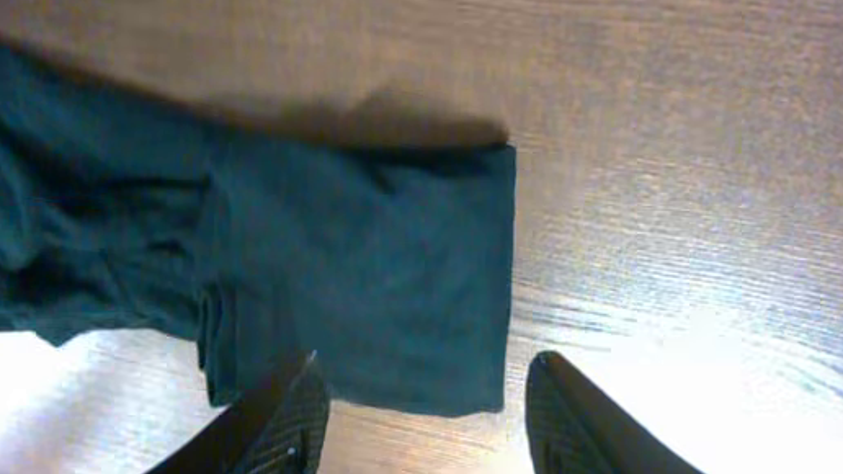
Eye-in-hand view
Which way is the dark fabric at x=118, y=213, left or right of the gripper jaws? left
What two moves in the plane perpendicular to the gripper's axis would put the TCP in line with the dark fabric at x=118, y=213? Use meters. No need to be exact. 0.17 meters to the left; 0.06 meters down
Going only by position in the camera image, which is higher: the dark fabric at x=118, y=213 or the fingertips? the dark fabric at x=118, y=213
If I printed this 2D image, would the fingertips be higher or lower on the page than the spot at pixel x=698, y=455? higher
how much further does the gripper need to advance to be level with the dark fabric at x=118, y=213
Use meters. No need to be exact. around 0.19 meters
